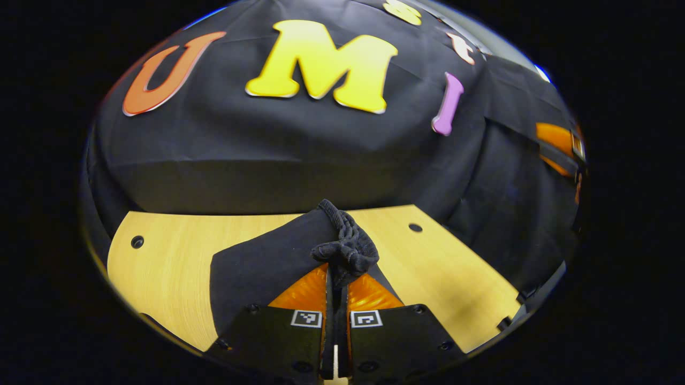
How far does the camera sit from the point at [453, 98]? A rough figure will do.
0.44 meters
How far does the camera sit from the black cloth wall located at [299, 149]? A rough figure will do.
0.35 meters
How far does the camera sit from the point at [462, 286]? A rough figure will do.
0.33 meters
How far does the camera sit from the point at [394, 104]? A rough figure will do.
0.38 meters
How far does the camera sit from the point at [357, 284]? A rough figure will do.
0.10 meters
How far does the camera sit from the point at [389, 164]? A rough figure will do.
0.50 meters
